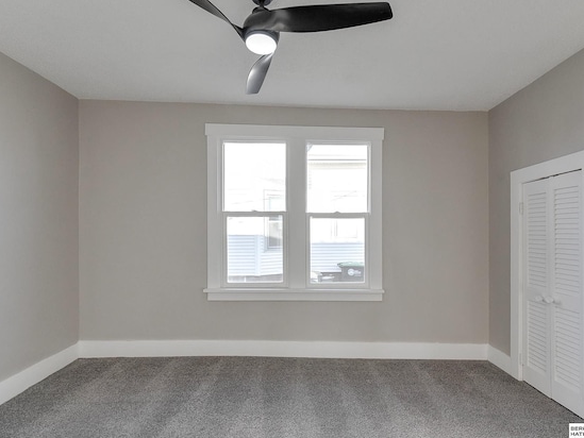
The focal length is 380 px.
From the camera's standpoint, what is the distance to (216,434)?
98.3 inches

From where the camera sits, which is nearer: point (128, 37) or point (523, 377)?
point (128, 37)

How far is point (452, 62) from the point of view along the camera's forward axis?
9.42 feet

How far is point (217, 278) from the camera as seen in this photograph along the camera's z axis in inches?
155

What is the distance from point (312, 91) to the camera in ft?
11.6

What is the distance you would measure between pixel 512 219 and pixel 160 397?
338cm

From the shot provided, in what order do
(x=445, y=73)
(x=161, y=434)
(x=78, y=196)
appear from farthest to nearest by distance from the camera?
(x=78, y=196) → (x=445, y=73) → (x=161, y=434)

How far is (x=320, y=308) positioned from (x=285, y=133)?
1.85 m

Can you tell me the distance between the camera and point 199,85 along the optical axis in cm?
346

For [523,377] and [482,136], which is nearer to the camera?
[523,377]

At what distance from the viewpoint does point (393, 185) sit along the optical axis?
3978 mm

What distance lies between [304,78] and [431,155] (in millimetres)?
1635

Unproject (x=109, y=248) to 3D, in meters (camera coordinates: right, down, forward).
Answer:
(-1.85, 0.29, 3.95)

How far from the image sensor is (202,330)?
3959 mm

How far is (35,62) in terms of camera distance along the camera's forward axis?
3.08m

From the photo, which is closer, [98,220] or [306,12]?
[306,12]

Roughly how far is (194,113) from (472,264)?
330 cm

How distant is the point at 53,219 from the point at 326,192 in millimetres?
2582

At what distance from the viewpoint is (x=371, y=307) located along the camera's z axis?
3951 mm

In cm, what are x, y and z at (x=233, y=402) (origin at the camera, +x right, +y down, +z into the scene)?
(-44, 139, 293)

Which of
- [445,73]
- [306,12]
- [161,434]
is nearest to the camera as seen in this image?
[306,12]

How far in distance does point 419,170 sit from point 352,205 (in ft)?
2.60

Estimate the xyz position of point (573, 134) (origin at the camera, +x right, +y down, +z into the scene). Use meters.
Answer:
(2.04, -0.61, 2.70)
